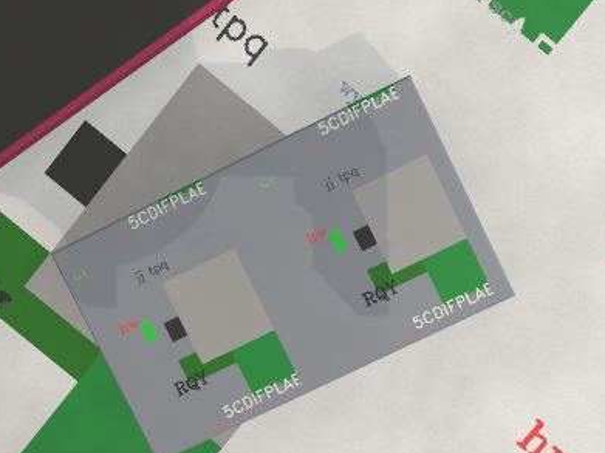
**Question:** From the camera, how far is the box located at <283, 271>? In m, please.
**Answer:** Maybe 0.235 metres.

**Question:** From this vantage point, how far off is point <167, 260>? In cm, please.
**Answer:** The depth is 24.0 centimetres.

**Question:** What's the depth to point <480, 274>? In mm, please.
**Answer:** Roughly 226 millimetres.

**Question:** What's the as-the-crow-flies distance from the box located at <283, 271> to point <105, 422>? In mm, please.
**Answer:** Around 102 millimetres, point to point.

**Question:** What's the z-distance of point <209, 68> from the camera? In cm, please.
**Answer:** It's about 27.6 centimetres away.

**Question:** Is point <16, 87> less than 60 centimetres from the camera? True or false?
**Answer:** true

